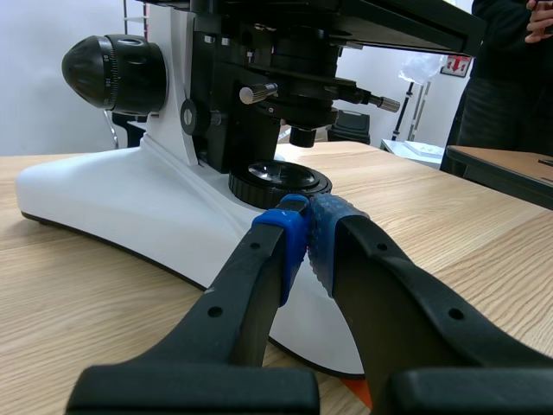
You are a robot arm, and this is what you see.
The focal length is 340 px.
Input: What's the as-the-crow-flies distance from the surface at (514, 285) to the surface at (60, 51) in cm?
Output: 127.0 cm.
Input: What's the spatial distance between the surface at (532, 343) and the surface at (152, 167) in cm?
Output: 30.1 cm.
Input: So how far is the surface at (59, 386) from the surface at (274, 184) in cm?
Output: 14.2 cm.
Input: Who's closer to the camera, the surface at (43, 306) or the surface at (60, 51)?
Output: The surface at (43, 306).
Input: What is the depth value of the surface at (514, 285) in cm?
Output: 30.5 cm.
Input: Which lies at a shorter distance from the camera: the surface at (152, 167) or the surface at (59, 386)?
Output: The surface at (59, 386).
